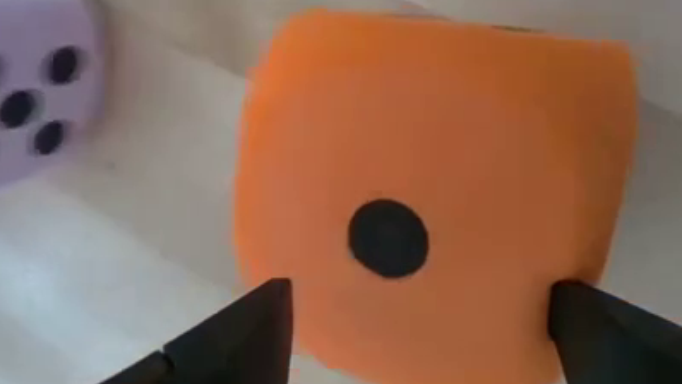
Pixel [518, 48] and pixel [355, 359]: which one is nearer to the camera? Pixel [518, 48], by the look of it.
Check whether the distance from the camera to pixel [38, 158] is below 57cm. yep
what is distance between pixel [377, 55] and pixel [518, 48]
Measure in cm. I'd say 2.6cm.
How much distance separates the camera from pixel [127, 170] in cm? Around 24.9cm.
